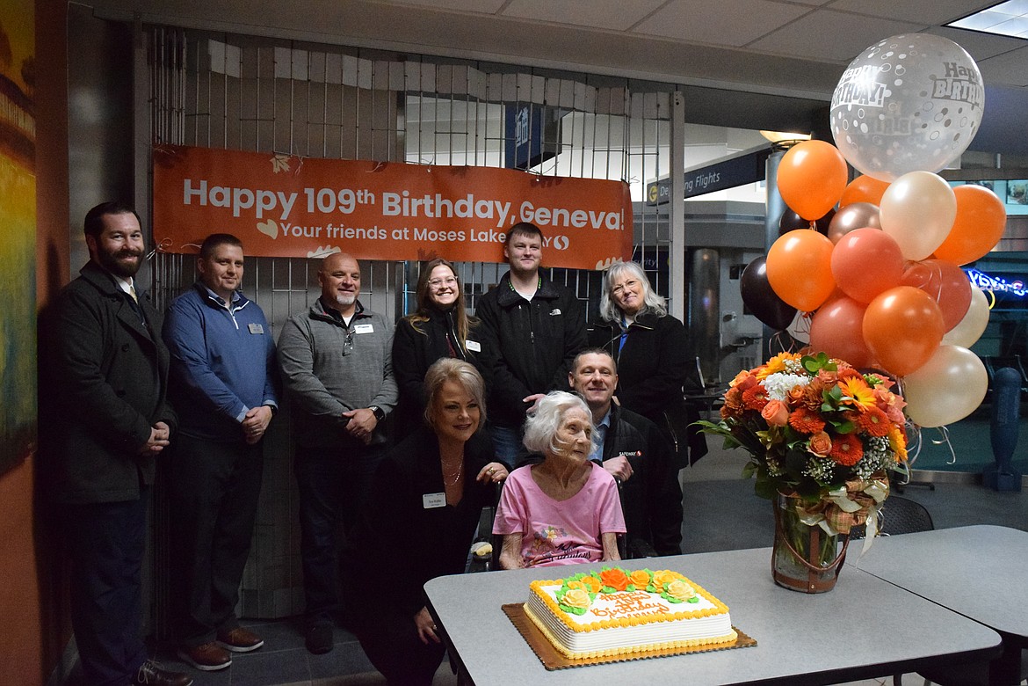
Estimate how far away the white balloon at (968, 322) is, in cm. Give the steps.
Opposite edges: (978, 287), (946, 344)
Physical span: about 23.3 cm
Apparent span = sqrt((978 - 946)^2 + (344 - 287)^2) = 65 px
Focal length: about 770 px
Depth = focal length * physical span / apparent span = 770 * 23.3 / 65 = 276.0 cm
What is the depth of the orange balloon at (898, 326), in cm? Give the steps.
Opposite edges: (902, 285), (902, 377)
Physical span: about 27.7 cm
Apparent span = 377 - 285 = 92 px
Depth = focal length * physical span / apparent span = 770 * 27.7 / 92 = 231.8 cm
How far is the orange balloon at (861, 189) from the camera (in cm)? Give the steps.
Opposite edges: (839, 206), (889, 183)
Physical span: about 20.4 cm
Apparent span = sqrt((889 - 839)^2 + (206 - 183)^2) = 55 px
Depth = focal length * physical span / apparent span = 770 * 20.4 / 55 = 285.6 cm
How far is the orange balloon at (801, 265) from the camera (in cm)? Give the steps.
Opposite edges: (804, 229), (804, 312)
Physical span: about 27.9 cm
Apparent span = 312 - 229 = 83 px
Depth = focal length * physical span / apparent span = 770 * 27.9 / 83 = 258.8 cm
